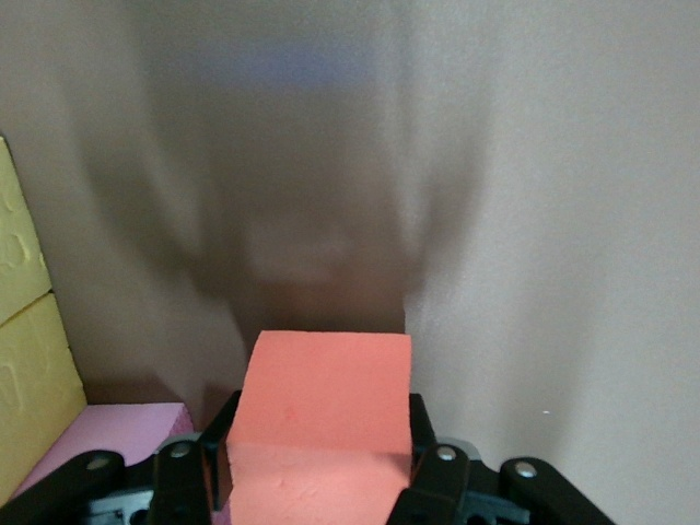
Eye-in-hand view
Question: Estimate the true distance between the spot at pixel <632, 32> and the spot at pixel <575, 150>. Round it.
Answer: 4 cm

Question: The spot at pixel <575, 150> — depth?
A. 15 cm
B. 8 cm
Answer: A.

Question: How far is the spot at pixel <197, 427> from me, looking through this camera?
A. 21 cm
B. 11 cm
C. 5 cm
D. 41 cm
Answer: A.

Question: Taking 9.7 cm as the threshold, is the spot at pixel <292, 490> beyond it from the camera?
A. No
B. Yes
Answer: B.

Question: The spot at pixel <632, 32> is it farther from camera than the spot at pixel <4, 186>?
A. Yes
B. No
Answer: B.

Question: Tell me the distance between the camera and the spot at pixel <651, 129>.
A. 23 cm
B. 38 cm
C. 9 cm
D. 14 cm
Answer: D.

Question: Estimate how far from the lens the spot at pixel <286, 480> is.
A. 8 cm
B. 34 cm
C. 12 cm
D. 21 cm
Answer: C.

